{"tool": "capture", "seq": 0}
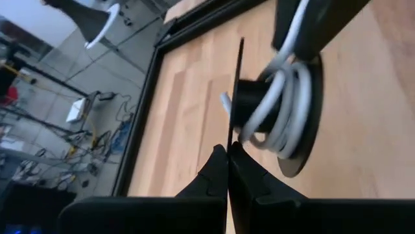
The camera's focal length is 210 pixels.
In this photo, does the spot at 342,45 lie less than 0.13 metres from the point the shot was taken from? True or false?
false
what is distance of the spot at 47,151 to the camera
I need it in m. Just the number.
2.40
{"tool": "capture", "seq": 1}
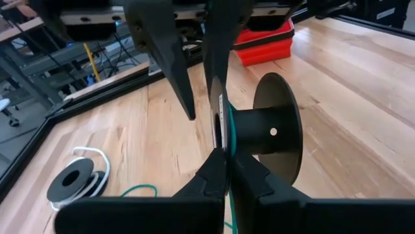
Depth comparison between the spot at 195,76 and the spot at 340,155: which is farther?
spot at 195,76
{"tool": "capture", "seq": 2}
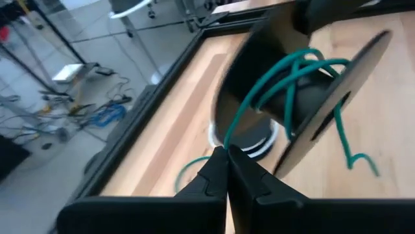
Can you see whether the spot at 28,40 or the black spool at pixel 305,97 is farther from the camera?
spot at 28,40
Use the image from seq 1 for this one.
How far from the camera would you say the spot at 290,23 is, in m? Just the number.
0.39
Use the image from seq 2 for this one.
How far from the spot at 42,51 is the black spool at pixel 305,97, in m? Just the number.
3.77
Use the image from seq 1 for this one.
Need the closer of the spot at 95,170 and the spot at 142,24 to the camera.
spot at 142,24
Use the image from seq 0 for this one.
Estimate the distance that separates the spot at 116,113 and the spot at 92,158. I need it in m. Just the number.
0.51
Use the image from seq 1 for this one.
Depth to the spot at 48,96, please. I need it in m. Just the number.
2.17
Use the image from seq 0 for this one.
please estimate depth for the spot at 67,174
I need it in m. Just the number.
2.19
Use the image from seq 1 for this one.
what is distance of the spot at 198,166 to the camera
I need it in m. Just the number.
0.27
